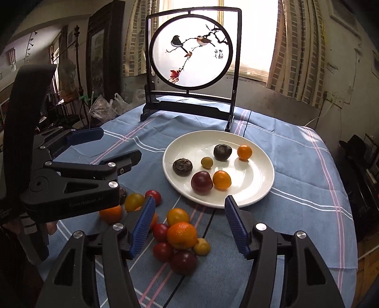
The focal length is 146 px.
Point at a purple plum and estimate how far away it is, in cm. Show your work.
Location: (201, 182)
Endpoints: (197, 172), (205, 194)
Span in pixels = √((205 - 197)² + (194 - 172)²) = 23 px
True span ≈ 4.4 cm
Distance from the camera = focal length × true span / span in pixels = 146 × 4.4 / 23 = 27.9 cm
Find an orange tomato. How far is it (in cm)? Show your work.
Location: (221, 180)
Endpoints: (215, 172), (228, 188)
Span in pixels = √((228 - 215)² + (188 - 172)²) = 21 px
True span ≈ 4.0 cm
Distance from the camera = focal length × true span / span in pixels = 146 × 4.0 / 21 = 27.8 cm
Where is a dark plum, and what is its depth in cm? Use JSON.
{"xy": [183, 262], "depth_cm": 15.5}
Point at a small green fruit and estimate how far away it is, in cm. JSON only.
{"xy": [206, 163], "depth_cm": 32.5}
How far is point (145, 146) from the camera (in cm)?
40.6
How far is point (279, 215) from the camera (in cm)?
23.8
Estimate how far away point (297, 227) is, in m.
0.209
